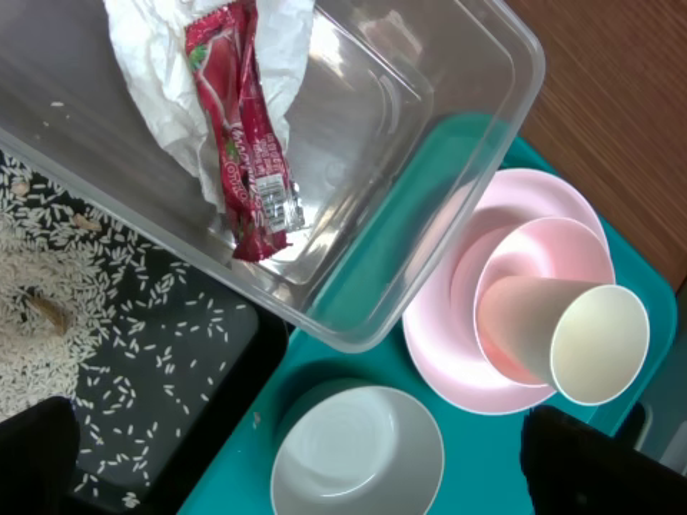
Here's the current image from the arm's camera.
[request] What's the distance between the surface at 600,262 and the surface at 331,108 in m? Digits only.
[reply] 0.237
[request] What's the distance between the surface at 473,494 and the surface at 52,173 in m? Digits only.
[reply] 0.390
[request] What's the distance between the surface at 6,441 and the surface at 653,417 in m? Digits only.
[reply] 0.479
